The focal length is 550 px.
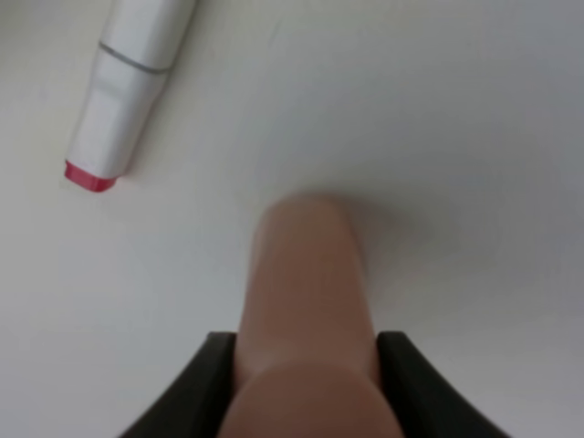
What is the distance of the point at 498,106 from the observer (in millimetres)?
141

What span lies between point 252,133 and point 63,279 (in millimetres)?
77

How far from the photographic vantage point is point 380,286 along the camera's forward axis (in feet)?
0.532

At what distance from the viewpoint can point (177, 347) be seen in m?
0.179

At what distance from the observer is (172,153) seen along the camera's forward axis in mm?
155

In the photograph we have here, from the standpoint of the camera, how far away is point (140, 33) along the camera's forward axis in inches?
5.12

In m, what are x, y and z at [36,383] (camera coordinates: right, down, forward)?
(-0.043, 0.027, 0.095)

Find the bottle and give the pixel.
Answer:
(307, 292)

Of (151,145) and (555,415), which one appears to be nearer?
(555,415)

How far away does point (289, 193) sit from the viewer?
6.12 inches

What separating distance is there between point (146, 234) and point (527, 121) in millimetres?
109

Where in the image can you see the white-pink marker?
(129,91)

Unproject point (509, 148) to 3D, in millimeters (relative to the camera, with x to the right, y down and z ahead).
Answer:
(55, -19, 144)

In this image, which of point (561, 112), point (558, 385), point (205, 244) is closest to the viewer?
point (558, 385)

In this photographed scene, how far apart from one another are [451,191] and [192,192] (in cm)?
7.2

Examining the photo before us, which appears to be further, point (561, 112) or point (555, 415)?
point (561, 112)

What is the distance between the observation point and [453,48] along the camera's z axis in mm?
137

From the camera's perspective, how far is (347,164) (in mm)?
150

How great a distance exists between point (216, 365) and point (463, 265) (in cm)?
8.8
